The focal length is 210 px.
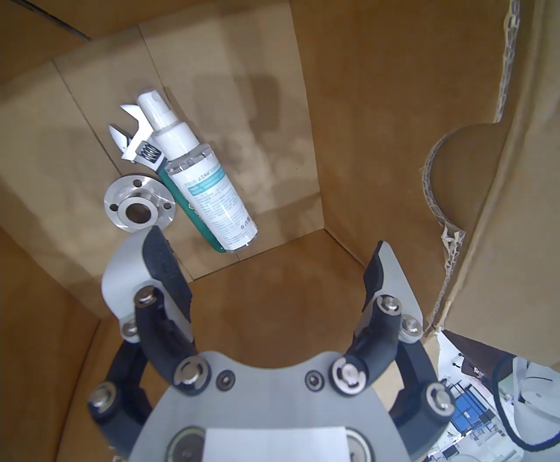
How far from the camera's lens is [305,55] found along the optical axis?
6.51 inches

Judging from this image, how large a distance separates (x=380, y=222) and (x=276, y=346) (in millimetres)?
136

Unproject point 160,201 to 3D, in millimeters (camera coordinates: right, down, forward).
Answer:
(-101, -30, 187)

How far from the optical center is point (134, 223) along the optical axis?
18.3cm

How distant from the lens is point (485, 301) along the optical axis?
10.8 cm

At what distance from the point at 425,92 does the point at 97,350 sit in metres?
0.343

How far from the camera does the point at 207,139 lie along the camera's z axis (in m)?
0.182

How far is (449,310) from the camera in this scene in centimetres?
13.2

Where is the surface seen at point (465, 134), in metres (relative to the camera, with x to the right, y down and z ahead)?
(0.087, -0.045, 0.088)

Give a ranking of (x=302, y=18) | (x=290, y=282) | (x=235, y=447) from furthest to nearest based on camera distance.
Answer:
1. (x=290, y=282)
2. (x=302, y=18)
3. (x=235, y=447)

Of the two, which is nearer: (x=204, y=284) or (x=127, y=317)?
(x=127, y=317)

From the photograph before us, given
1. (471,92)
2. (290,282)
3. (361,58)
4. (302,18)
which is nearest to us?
(471,92)

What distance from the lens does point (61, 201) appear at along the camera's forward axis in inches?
6.64

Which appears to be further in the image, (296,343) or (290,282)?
(290,282)

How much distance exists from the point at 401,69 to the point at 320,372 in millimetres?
142

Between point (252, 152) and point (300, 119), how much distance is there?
0.056 metres

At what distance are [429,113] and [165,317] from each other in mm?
151

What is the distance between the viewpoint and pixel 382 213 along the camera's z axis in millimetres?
160

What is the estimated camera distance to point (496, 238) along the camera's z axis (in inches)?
3.63

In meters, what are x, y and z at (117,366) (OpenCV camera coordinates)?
(-0.058, 0.050, 0.074)

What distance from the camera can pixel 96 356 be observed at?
20.4cm

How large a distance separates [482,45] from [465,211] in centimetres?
7.1

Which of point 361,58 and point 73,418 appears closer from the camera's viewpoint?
point 361,58
